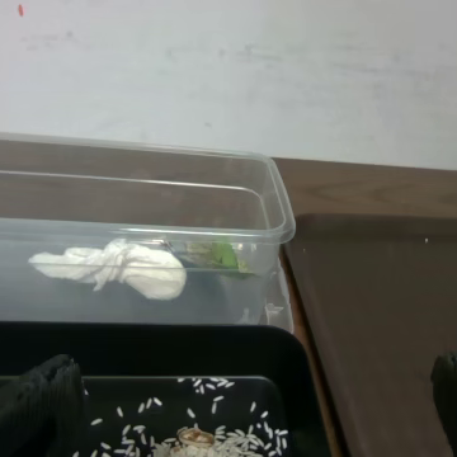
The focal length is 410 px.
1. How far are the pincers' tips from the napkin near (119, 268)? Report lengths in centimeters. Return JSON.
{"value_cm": 18.5}
